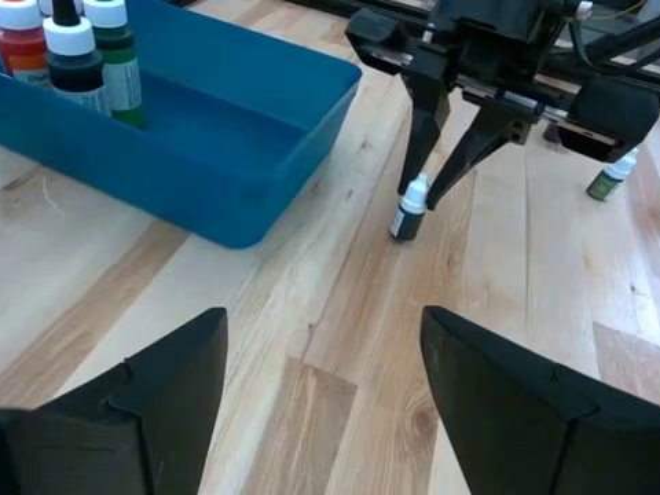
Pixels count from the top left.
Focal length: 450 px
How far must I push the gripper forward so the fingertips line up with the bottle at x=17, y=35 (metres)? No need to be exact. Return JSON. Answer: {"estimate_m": 0.21}
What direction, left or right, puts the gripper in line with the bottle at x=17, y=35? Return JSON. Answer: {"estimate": "left"}
